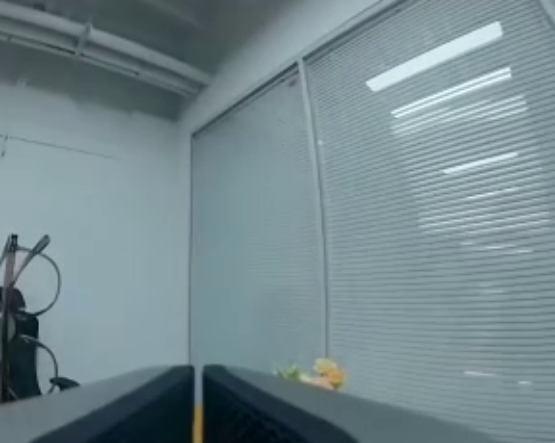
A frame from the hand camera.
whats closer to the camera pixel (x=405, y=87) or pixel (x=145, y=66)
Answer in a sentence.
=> The nearer to the camera, of pixel (x=405, y=87) and pixel (x=145, y=66), is pixel (x=405, y=87).
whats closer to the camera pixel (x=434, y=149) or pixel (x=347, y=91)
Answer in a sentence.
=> The nearer to the camera, of pixel (x=434, y=149) and pixel (x=347, y=91), is pixel (x=434, y=149).
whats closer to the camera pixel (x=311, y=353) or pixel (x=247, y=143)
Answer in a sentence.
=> The nearer to the camera, of pixel (x=311, y=353) and pixel (x=247, y=143), is pixel (x=311, y=353).
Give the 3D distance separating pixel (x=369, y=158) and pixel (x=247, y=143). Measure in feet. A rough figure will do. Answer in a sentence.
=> The distance of pixel (x=369, y=158) from pixel (x=247, y=143) is about 3 feet.
